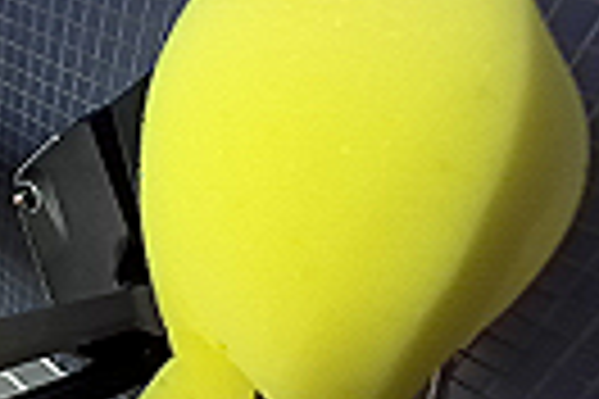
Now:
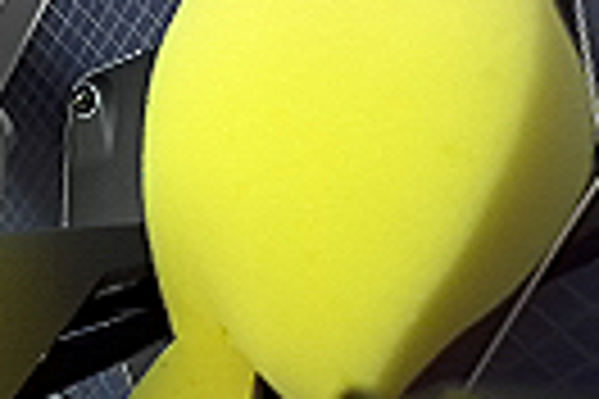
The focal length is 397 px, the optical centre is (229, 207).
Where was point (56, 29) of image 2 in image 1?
out of view
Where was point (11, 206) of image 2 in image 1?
[18, 283]
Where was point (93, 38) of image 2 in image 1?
[26, 108]
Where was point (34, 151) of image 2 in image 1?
[18, 229]
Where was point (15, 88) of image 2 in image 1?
out of view
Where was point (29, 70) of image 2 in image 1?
out of view
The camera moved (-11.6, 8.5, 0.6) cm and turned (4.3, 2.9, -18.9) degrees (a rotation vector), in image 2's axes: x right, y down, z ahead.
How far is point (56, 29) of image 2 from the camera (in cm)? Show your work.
In image 1: out of view, so can't triangulate
Depth ≈ 97.2 cm
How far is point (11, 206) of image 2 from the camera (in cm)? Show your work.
In image 1: (18, 283)
Lens distortion: small
Without the rotation = (18, 283) rotated by (-4.3, -2.9, 18.9) degrees = (-30, 237)
Disparity in x = -30 - 11 = -41 px
Pixels from centre = -30 - 229 = -259 px
Depth = (focal length · move right - pixels from centre · move ahead) / disparity = (397 · (-11.6) - (-259) · 0.6) / (-41) = (-4605.2 - (-155.4)) / (-41) = -4449.8 / (-41) = 108.5 cm
